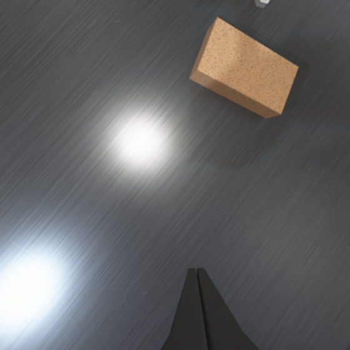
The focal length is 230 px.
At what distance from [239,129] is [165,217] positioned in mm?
111

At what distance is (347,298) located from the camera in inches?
10.88

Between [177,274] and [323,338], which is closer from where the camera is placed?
[177,274]

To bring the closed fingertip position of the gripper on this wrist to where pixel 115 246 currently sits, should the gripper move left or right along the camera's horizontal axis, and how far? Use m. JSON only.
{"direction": "left", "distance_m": 0.062}

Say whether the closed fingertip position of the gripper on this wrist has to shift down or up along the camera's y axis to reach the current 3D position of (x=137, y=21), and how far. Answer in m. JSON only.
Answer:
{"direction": "up", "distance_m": 0.179}

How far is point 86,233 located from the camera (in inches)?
7.75

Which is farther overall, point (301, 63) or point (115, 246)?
point (301, 63)

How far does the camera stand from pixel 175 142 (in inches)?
8.30

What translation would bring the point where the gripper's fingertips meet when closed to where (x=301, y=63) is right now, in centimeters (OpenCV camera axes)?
(12.0, -16.4, 12.7)

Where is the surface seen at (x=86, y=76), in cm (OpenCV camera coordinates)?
(-7.2, -8.0, 18.9)

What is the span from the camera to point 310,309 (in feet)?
0.864

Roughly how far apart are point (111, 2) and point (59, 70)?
70mm

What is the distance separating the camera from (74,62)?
0.186 metres

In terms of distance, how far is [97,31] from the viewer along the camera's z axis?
188mm

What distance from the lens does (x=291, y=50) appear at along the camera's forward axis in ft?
0.769

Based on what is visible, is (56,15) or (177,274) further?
(177,274)

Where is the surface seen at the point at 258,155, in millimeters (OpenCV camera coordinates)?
(84, -20, 233)

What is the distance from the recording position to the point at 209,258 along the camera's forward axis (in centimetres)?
22.7

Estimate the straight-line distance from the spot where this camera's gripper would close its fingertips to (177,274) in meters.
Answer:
0.118

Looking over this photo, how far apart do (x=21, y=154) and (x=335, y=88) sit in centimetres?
31.2

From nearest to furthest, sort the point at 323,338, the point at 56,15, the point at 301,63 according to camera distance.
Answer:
the point at 56,15
the point at 301,63
the point at 323,338

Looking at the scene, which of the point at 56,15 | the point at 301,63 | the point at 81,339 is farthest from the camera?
the point at 301,63

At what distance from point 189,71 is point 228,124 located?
0.060 metres

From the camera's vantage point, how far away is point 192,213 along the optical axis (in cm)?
22.0

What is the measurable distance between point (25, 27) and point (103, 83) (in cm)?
6.7

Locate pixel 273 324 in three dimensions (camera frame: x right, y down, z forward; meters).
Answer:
(0.107, 0.163, 0.252)

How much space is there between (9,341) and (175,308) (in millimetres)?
140
